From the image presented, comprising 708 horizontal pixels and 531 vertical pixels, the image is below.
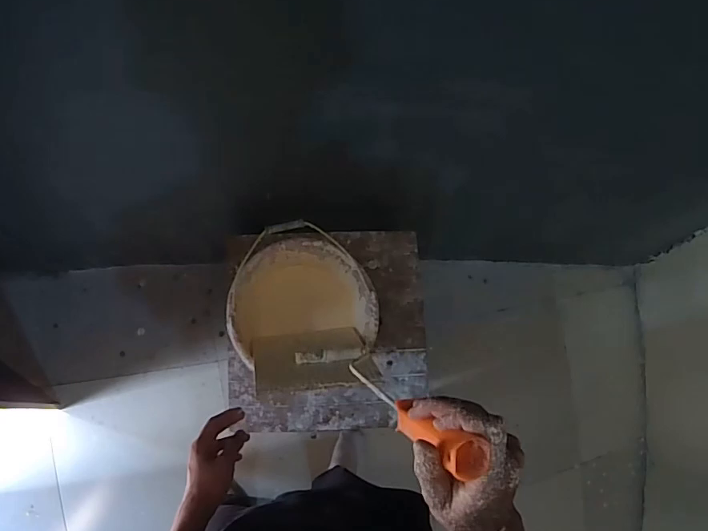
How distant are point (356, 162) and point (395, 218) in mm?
234

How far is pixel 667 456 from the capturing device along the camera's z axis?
1.619m

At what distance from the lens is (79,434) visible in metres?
1.280

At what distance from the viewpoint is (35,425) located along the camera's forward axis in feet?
4.145

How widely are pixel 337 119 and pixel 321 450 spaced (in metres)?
0.985

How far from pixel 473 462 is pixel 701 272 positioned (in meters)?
2.387

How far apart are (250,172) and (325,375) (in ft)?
1.601

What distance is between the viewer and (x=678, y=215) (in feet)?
4.197

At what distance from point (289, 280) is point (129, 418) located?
0.775 meters

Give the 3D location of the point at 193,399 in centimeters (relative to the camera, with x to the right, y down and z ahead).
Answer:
(-48.1, 40.6, 140.0)

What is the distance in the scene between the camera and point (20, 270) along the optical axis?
1387 millimetres

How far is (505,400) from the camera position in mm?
1572

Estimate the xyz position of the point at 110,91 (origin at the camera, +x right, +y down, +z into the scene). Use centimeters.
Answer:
(-47.7, -37.3, 87.8)

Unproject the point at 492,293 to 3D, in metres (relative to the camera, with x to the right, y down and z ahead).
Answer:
(0.491, 0.088, 1.680)

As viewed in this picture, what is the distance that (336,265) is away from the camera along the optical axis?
997mm

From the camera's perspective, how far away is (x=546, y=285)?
1759mm

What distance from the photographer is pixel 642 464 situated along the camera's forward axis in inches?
61.89
